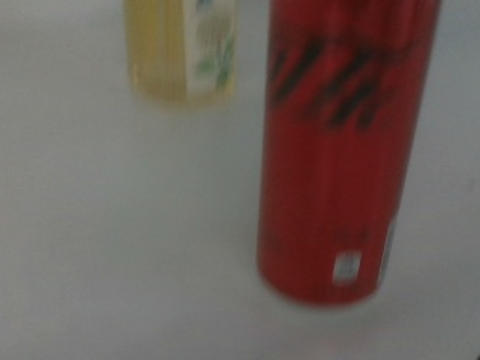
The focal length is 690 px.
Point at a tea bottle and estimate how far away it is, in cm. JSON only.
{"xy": [181, 28], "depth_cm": 41.9}
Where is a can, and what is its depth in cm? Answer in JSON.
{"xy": [345, 126], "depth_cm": 22.5}
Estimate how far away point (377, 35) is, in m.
0.20
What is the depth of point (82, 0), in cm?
56.9
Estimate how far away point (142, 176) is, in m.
0.38
